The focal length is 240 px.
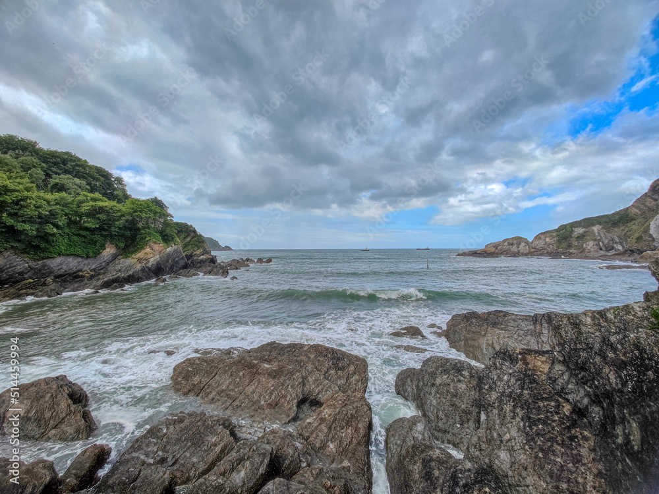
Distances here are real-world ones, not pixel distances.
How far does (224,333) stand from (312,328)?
4839 millimetres

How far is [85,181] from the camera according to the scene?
37.1m

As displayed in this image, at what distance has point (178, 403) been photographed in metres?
7.09

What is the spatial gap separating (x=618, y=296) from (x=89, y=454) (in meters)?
33.6

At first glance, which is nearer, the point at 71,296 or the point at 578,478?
the point at 578,478

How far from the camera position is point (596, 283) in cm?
2731

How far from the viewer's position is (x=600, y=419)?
11.7 ft

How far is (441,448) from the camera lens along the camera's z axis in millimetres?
4754

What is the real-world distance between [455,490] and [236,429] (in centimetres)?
498

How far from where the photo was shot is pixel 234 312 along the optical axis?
682 inches

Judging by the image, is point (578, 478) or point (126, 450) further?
point (126, 450)

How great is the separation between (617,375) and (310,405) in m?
6.51

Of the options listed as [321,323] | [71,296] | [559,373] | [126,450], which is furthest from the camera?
[71,296]

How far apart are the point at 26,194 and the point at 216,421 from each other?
28.9 metres

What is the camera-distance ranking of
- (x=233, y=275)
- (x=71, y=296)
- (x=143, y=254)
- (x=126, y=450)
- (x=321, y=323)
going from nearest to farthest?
(x=126, y=450) < (x=321, y=323) < (x=71, y=296) < (x=143, y=254) < (x=233, y=275)

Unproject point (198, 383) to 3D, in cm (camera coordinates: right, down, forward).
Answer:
(-421, 435, 766)

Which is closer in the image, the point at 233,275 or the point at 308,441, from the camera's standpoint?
the point at 308,441

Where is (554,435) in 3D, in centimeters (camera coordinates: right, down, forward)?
(342, 286, 364)

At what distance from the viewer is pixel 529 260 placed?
226 feet

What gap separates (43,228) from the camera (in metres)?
22.0

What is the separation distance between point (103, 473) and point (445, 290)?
25541 mm

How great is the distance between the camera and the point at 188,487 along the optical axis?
4.33m

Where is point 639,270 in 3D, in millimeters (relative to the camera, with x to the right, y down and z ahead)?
(50148, 3784, 38750)
